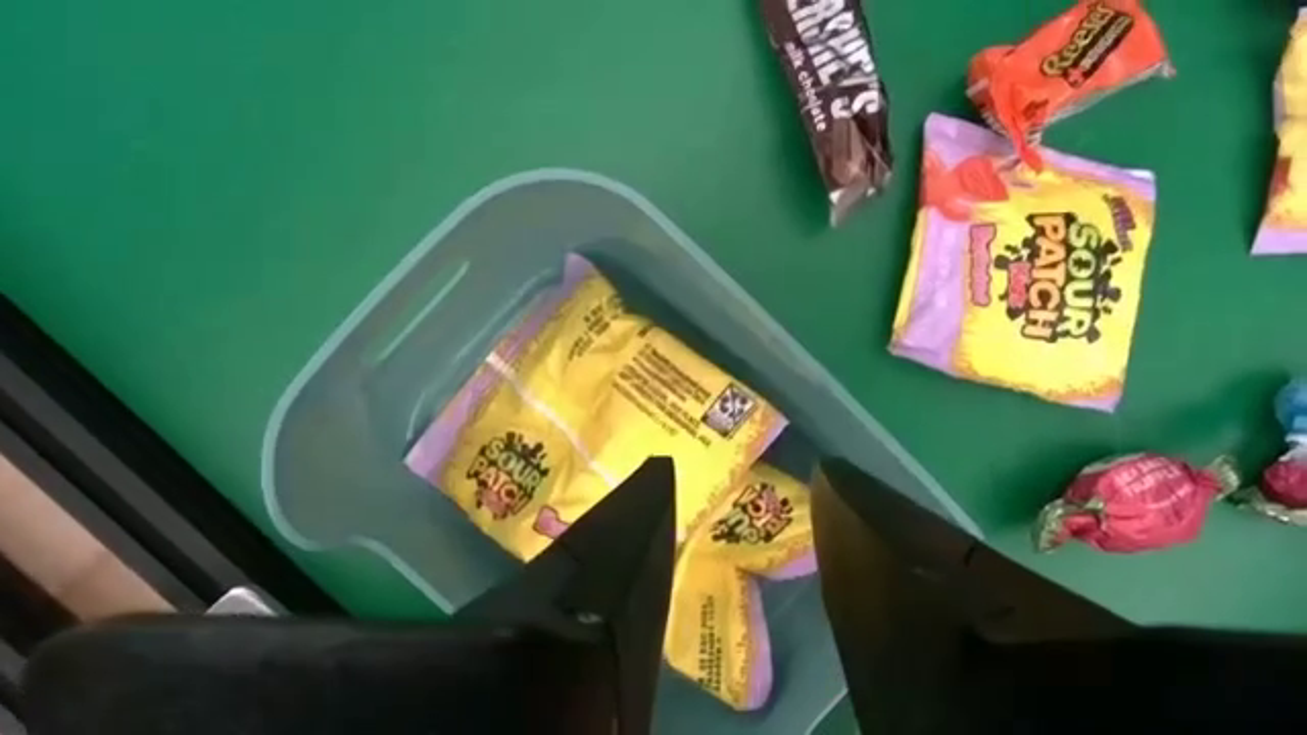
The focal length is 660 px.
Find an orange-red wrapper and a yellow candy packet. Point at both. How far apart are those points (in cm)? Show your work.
Orange-red wrapper: at (1095, 50), depth ≈ 19.1 cm
Yellow candy packet: at (593, 397), depth ≈ 18.5 cm
Offset across the image ≈ 17.7 cm
Depth offset = 19.1 - 18.5 = 0.6 cm
Distance = √(offset across the image² + depth offset²) = √(17.7² + 0.6²) = 17.7 cm
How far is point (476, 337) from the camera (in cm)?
19.4
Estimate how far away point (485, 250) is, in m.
0.16
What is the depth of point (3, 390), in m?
0.17
